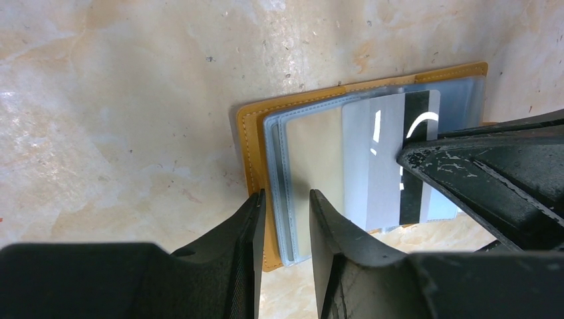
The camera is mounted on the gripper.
Question: For my depth test, please say which of the spot at pixel [484, 23] and the spot at pixel [314, 14] is the farther object. Return JSON.
Answer: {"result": "spot at pixel [484, 23]"}

Question: depth of the spot at pixel [282, 143]
I need it in inches. Return JSON.
Answer: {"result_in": 5.6}

Question: Camera-to-spot at pixel [483, 180] range in inches? Return JSON.
Answer: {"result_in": 5.7}

Question: Please estimate how far the spot at pixel [342, 92] lies from the spot at pixel [484, 23]. I need it in inches. Return JSON.
Answer: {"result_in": 3.9}

Question: If I'm looking through this camera, how far away is the spot at pixel [408, 51] in inches? Return JSON.
Answer: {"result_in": 6.0}

Question: please estimate depth for the spot at pixel [264, 174]
I need it in inches. Return JSON.
Answer: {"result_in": 5.8}

